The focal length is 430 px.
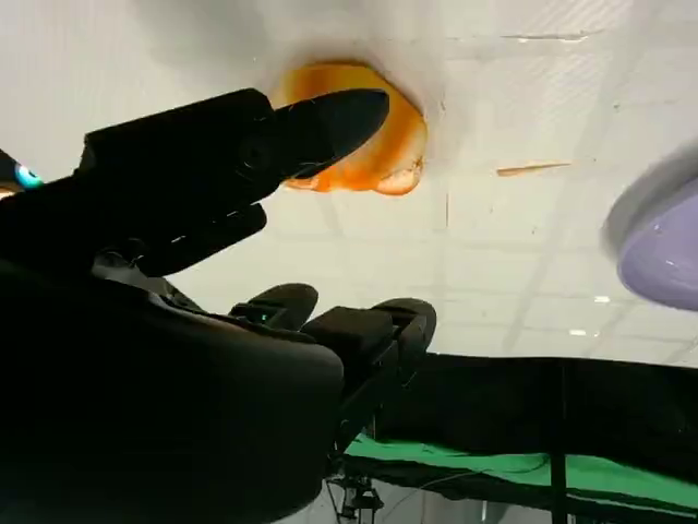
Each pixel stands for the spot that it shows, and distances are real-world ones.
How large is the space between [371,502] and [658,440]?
676mm

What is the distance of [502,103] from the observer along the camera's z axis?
228 millimetres

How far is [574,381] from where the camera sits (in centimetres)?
78.4

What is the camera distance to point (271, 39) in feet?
0.712

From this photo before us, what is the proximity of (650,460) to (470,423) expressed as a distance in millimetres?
296

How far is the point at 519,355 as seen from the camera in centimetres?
54.9

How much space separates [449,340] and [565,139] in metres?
0.336

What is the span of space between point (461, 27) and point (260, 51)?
0.338 feet

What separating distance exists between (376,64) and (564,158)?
126mm

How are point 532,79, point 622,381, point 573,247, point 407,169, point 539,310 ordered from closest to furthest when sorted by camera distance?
point 532,79, point 407,169, point 573,247, point 539,310, point 622,381

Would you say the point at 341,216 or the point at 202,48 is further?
the point at 341,216

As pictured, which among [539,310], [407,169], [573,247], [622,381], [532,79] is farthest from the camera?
[622,381]

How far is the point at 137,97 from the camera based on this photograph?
10.41 inches

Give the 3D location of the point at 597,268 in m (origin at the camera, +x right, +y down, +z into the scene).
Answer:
(0.204, 0.001, 0.350)

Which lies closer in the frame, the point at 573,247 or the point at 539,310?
the point at 573,247

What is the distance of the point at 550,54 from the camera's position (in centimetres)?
20.1

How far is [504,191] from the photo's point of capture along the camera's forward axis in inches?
11.32

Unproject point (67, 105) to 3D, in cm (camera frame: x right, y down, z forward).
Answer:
(-18.7, -10.7, 28.0)

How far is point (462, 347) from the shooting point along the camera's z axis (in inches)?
21.62

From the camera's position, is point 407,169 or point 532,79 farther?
point 407,169

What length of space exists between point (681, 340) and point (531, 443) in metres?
0.374

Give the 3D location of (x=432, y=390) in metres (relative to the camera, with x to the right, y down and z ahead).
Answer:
(0.155, 0.232, 0.798)

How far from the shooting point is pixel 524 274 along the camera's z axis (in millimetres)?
375
